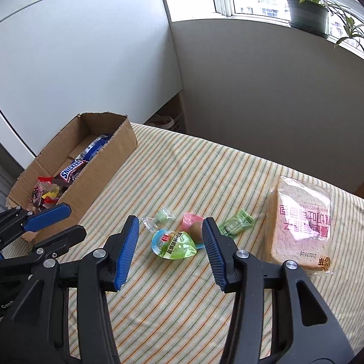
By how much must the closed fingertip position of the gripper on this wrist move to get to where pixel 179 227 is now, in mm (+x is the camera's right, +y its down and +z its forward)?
(6, 24, 80)

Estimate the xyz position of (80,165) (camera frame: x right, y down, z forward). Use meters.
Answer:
(-0.167, -0.026, 0.250)

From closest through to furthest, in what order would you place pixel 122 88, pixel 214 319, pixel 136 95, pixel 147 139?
pixel 214 319
pixel 147 139
pixel 122 88
pixel 136 95

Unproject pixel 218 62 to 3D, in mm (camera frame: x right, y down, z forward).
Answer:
(144, -429, 509)

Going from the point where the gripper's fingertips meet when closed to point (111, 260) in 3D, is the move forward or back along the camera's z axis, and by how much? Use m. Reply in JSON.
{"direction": "back", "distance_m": 0.060}

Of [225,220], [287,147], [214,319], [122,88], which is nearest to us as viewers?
[214,319]

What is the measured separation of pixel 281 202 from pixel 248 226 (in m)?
0.050

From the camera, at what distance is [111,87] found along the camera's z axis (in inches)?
15.88

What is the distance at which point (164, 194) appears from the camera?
0.787 ft

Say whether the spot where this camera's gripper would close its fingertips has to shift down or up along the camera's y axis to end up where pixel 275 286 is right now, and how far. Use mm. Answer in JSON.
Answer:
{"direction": "down", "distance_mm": 19}

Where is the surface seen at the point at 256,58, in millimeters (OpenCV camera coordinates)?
(255, -402, 423)

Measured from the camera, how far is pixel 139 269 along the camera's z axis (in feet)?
0.605

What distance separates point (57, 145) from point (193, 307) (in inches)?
14.91

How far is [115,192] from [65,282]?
8.19 inches

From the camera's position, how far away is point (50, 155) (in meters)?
0.285

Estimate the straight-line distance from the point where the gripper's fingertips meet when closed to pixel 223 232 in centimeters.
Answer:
9.2

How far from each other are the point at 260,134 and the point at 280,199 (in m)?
0.583

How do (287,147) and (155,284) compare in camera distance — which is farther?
(287,147)

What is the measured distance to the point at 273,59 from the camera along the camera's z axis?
0.392 m

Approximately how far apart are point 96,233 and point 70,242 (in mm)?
96

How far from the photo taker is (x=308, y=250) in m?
0.131

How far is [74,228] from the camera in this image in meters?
0.127

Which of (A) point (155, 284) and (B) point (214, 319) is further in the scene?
(A) point (155, 284)

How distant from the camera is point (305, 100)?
0.432 m

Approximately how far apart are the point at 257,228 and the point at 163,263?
0.121 meters

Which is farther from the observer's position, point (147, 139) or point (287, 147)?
point (287, 147)

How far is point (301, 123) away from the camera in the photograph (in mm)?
507
